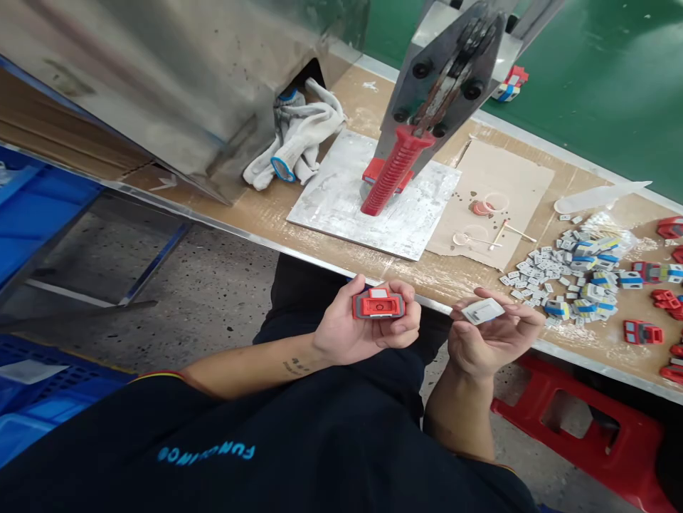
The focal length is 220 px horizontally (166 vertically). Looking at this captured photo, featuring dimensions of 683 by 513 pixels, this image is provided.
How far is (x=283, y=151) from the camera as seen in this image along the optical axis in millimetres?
261

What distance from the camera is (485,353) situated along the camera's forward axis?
20.8 cm

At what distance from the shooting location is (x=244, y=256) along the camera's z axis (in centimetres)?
106.3

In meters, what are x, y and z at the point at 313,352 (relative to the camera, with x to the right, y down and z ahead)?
(-0.027, 0.126, 0.223)

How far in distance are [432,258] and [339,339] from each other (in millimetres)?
208

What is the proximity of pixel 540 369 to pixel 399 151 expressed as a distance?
146.0 centimetres

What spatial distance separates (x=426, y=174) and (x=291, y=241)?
0.778ft

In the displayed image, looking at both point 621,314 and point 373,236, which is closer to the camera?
point 373,236

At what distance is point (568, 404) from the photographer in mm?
1099

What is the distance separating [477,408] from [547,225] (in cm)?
36.9

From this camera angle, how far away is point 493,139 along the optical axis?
350 mm

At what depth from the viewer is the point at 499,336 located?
221mm

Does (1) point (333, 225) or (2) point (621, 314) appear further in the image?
(2) point (621, 314)

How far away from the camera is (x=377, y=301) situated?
196mm

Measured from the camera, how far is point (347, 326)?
202 mm

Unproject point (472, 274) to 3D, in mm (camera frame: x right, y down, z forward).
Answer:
(201, 37, 326)

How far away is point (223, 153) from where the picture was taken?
0.243 metres

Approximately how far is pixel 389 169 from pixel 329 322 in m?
0.172

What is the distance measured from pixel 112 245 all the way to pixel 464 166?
1.378 metres

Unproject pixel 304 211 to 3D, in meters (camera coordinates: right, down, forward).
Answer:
(-0.050, -0.082, 0.311)
